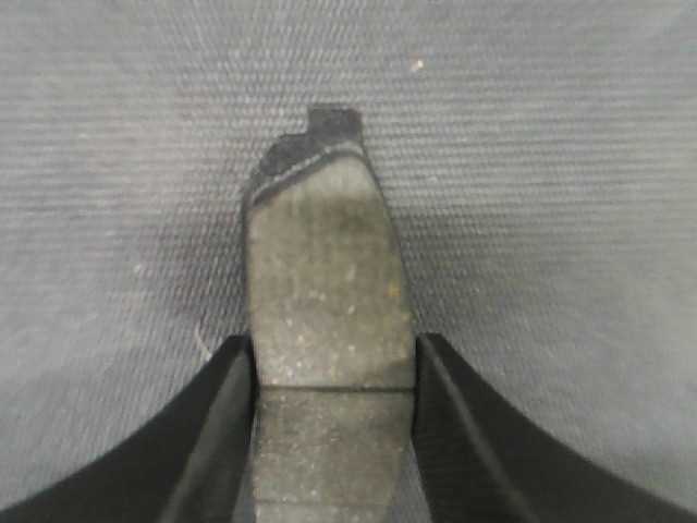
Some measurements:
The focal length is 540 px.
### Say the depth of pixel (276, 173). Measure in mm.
117 mm

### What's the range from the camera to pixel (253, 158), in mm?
130 mm

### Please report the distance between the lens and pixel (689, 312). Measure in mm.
146 mm

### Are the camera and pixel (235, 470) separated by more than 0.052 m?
yes

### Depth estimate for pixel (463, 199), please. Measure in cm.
13.6 cm

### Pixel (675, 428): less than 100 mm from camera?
no

